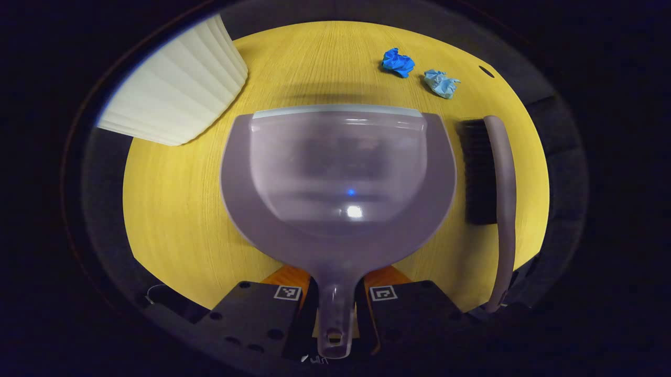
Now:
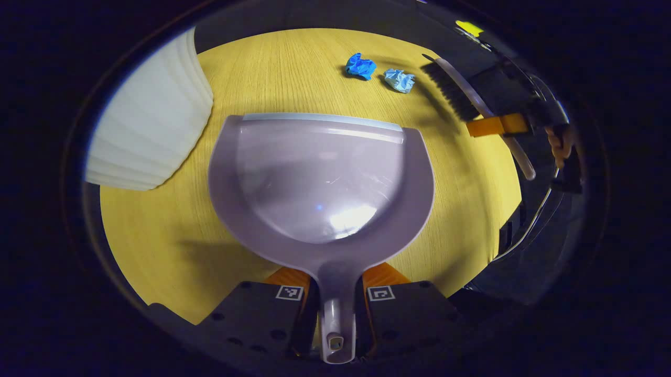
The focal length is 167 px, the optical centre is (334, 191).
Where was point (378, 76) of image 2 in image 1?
[418, 76]
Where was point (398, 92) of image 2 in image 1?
[436, 95]
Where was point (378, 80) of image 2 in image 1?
[416, 80]
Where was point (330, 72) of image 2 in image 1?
[365, 65]
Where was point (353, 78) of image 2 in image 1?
[388, 74]
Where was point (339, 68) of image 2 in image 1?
[377, 62]
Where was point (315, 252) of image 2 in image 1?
[272, 234]
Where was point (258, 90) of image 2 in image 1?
[289, 74]
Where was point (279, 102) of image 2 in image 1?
[303, 88]
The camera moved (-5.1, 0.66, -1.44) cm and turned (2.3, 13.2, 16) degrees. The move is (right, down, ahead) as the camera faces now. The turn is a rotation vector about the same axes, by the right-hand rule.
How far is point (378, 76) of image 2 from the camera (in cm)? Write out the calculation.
Same point in image 1: (418, 76)
Lens distortion: too large to triangulate
Depth by eye ≈ 22.7 cm
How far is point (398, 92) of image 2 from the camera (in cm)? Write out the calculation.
Same point in image 1: (436, 95)
Lens distortion: too large to triangulate
Depth by eye ≈ 23.1 cm
